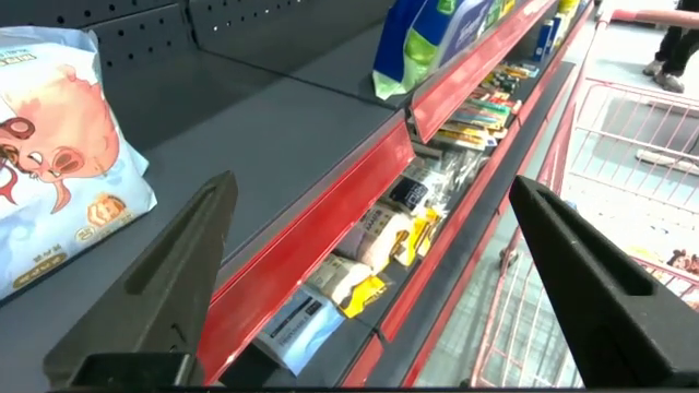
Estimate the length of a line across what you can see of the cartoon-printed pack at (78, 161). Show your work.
Actual size ~ 12.8 cm
Opposite edges: (78, 31), (78, 252)
Size in the image = 252 - 31 = 221 px
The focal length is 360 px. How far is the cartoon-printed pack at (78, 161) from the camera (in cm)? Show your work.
Distance from the camera = focal length * actual size / size in the image = 360 * 12.8 / 221 = 20.9 cm
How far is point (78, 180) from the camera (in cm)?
19.5
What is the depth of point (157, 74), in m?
0.412
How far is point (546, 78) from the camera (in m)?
1.276
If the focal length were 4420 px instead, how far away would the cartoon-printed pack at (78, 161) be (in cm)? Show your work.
Distance from the camera = focal length * actual size / size in the image = 4420 * 12.8 / 221 = 256.0 cm
